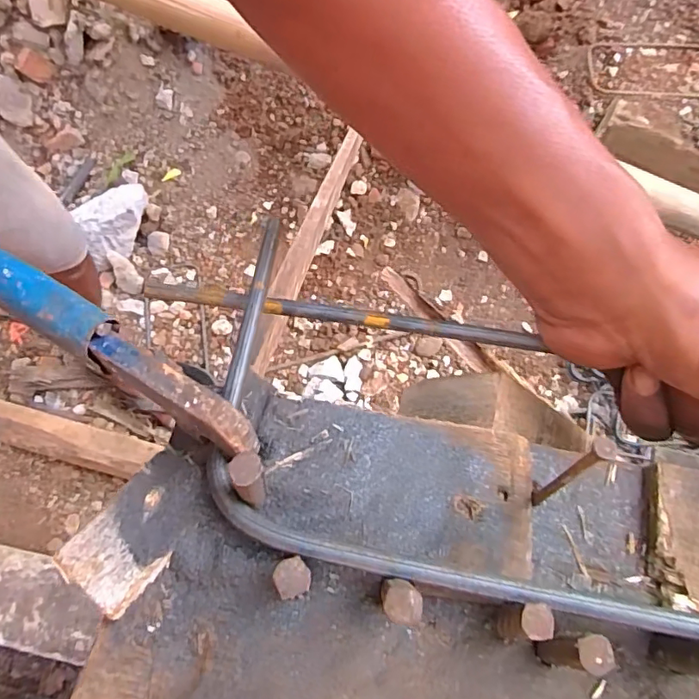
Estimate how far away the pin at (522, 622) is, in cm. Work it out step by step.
Opposite edges: (495, 622), (554, 622)
Actual size: about 1.8 cm
Apparent size = 554 - 495 = 59 px
Focal length: about 520 px
Depth = focal length * actual size / apparent size = 520 * 1.8 / 59 = 15.9 cm
